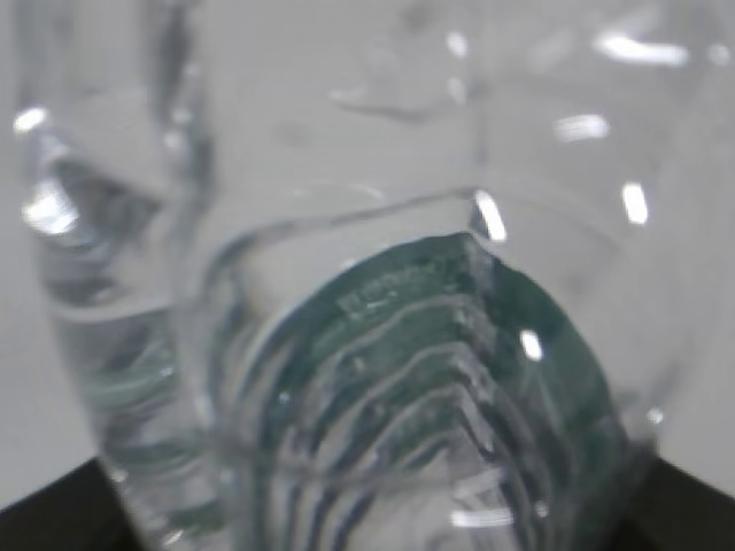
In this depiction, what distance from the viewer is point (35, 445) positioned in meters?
0.250

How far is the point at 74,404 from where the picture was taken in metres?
0.265
